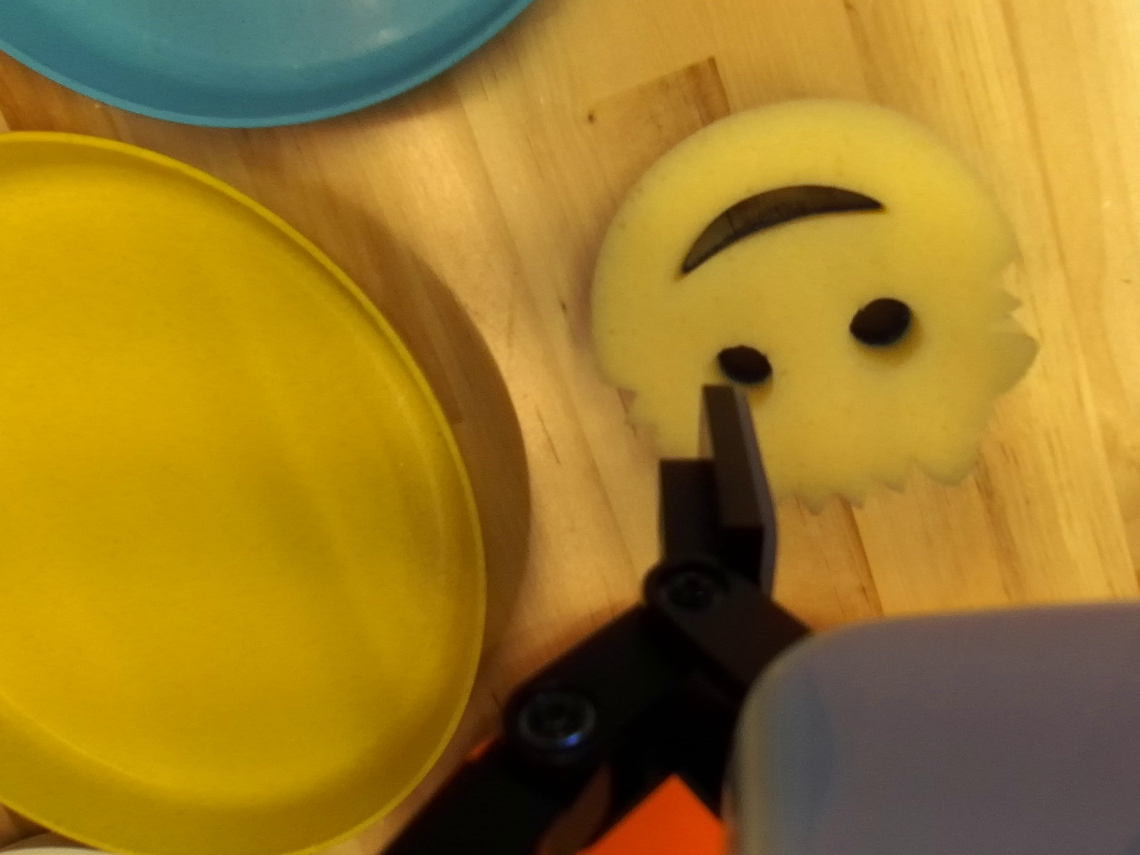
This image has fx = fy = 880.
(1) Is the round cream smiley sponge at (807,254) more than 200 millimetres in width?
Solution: No.
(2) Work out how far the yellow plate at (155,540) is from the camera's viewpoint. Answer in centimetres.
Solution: 30.7 centimetres.
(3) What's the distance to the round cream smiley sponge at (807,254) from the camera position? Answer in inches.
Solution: 8.1 inches.
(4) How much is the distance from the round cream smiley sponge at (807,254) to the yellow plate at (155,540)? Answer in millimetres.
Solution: 243 millimetres.
